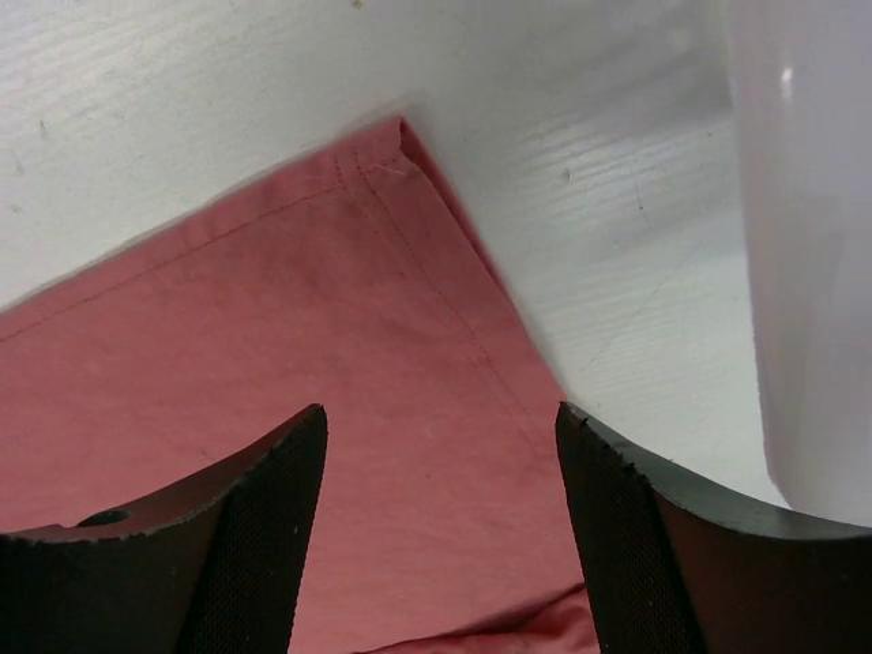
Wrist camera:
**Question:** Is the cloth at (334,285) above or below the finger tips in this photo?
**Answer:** above

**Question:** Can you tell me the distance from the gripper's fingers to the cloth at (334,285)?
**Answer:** 2.2 in

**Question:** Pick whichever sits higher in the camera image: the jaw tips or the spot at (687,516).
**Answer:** the jaw tips

